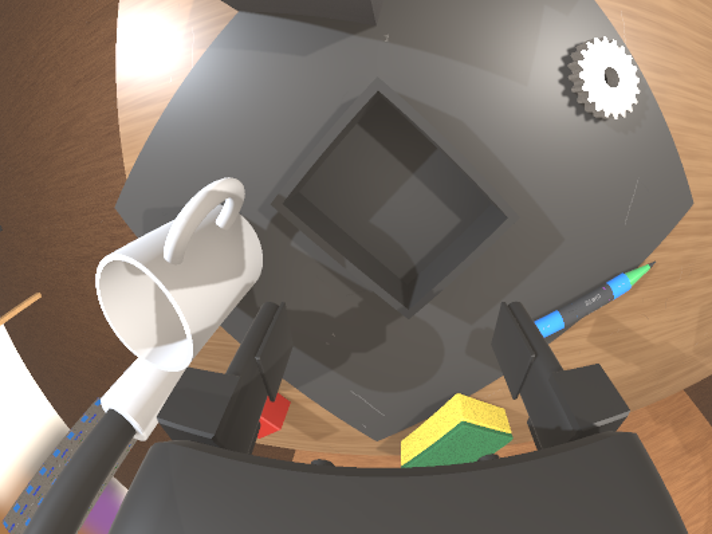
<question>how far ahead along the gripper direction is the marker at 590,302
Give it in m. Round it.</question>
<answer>Still 0.05 meters.</answer>
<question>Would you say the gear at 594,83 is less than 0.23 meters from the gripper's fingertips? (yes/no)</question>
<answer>Yes</answer>
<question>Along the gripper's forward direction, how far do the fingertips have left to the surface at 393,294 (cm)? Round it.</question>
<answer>Estimated 4 centimeters.</answer>
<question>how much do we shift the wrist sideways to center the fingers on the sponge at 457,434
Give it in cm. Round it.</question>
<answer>Looks like 5 centimeters right.</answer>
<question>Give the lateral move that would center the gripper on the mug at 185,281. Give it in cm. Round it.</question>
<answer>About 9 centimeters left, I think.</answer>
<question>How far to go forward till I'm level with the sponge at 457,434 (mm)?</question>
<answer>Still 26 millimeters.</answer>
